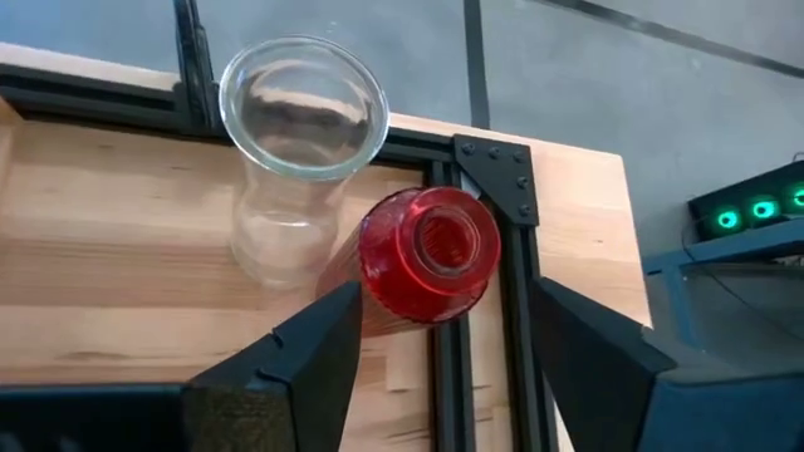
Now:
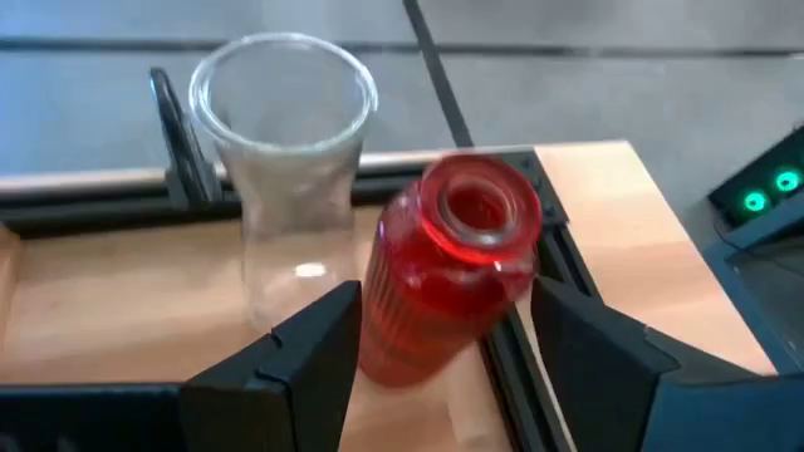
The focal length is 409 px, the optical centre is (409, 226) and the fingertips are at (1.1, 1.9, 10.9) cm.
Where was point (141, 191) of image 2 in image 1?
[147, 97]
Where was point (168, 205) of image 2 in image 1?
[172, 120]
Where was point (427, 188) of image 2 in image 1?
[410, 215]
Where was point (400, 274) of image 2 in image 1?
[366, 264]
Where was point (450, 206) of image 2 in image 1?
[424, 235]
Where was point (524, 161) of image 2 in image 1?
[517, 158]
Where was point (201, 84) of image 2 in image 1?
[235, 74]
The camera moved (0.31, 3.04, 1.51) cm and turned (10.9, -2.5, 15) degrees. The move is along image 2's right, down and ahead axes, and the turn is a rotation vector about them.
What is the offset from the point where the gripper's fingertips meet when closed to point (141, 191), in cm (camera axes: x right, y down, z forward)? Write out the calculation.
Match in image 1: (147, 97)
Lens distortion: small
Corrected for the turn = (147, 97) rotated by (-10.9, 2.5, -15) degrees = (164, 245)
Shift in y = 245 - 191 = 54 px
Pixels from centre = 245 - 226 = 19 px
Depth = (focal length · move down - pixels from centre · move ahead) / shift = (409 · 3.04 - 19 · 1.51) / 54 = (1243.36 - 28.69) / 54 = 1214.67 / 54 = 22.5 cm
Right of the camera ≈ -15.0 cm
Down from the camera ≈ -2.0 cm
Offset = (right, down, depth) - fingertips = (-15.0, -2.0, 22.5) - (1.1, 1.9, 10.9) = (-16.1, -3.9, 11.6) cm
Would the fingertips close on that exact spot? no
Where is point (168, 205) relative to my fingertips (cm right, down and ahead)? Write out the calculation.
Match in image 1: (172, 120)
Lens distortion: small
Corrected for the turn = (172, 120) rotated by (-10.9, 2.5, -15) degrees = (190, 260)
Shift in y = 260 - 205 = 55 px
Pixels from centre = 260 - 226 = 34 px
Depth = (focal length · move down - pixels from centre · move ahead) / shift = (409 · 3.04 - 34 · 1.51) / 55 = (1243.36 - 51.34) / 55 = 1192.02 / 55 = 21.7 cm
Right of the camera ≈ -13.0 cm
Down from the camera ≈ -1.2 cm
Offset = (right, down, depth) - fingertips = (-13.0, -1.2, 21.7) - (1.1, 1.9, 10.9) = (-14.1, -3.1, 10.8) cm
Would the fingertips close on that exact spot? no
